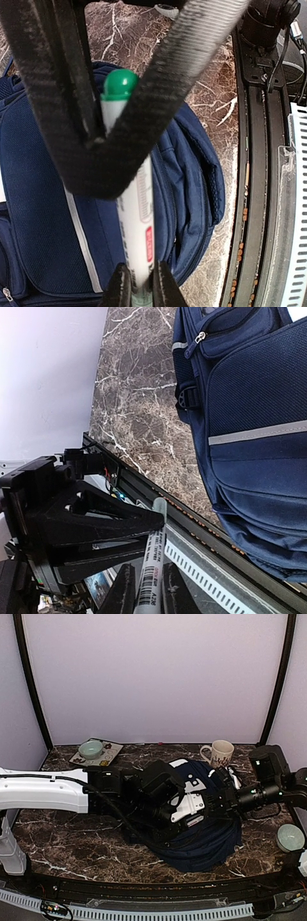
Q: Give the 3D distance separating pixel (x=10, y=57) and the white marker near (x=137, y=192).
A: 50.0 centimetres.
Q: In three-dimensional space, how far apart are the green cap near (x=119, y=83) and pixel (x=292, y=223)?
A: 29.8 centimetres.
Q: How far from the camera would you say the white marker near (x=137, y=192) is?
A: 6.0 centimetres.
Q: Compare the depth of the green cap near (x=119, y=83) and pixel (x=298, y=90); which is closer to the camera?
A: The green cap near (x=119, y=83).
